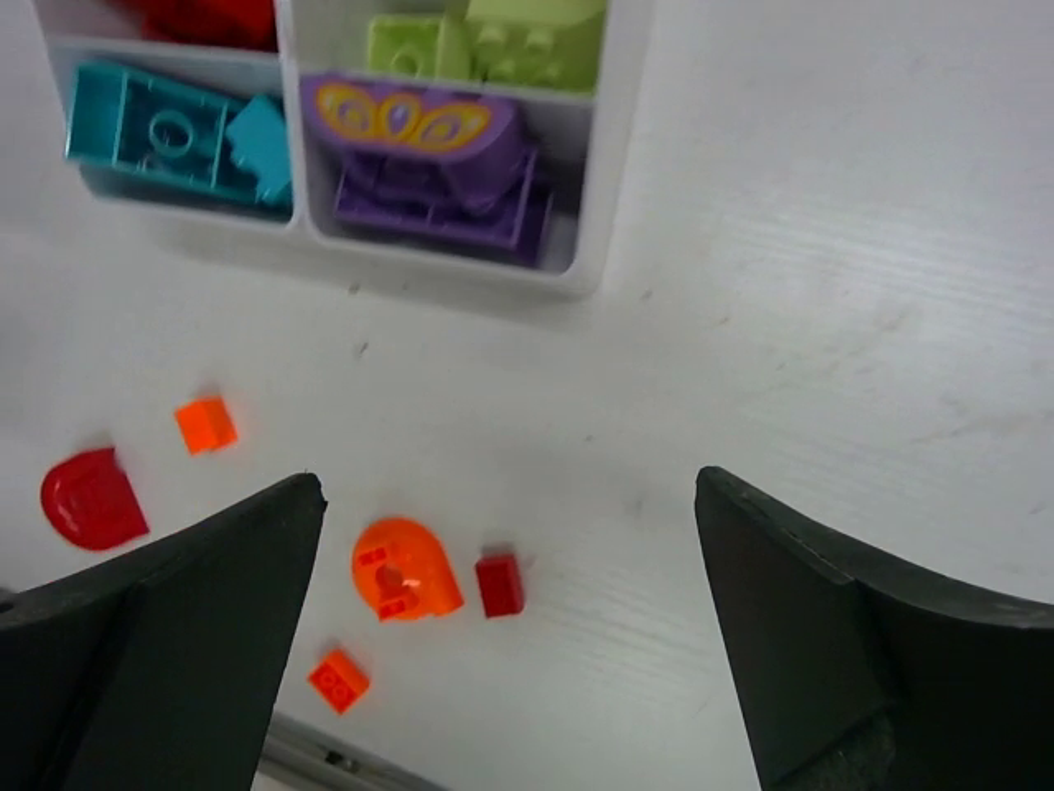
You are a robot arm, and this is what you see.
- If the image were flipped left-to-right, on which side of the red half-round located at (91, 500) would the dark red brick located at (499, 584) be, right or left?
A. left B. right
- A. left
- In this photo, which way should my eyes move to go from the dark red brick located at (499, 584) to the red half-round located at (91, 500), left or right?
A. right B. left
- B. left
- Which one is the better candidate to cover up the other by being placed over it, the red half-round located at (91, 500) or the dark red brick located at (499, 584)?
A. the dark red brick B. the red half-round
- B. the red half-round
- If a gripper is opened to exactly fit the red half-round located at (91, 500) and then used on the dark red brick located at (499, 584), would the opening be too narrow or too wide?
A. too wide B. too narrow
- A. too wide
